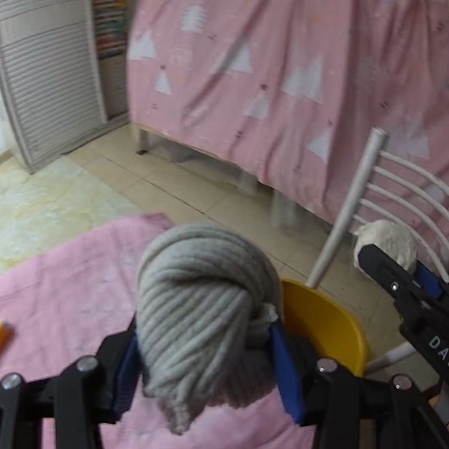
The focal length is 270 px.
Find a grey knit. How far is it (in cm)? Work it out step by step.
Pixel: (208, 288)
Opposite edges: (136, 326), (268, 332)
Size in the image = √((268 − 136)² + (332 − 326)²) = 132 px
True size ≈ 5.0 cm
Depth = focal length × true size / size in the image = 270 × 5.0 / 132 = 10.2 cm
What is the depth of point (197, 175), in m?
1.64
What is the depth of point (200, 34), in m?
1.01
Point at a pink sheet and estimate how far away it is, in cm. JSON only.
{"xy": [273, 74], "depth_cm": 96.8}
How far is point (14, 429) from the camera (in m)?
0.04
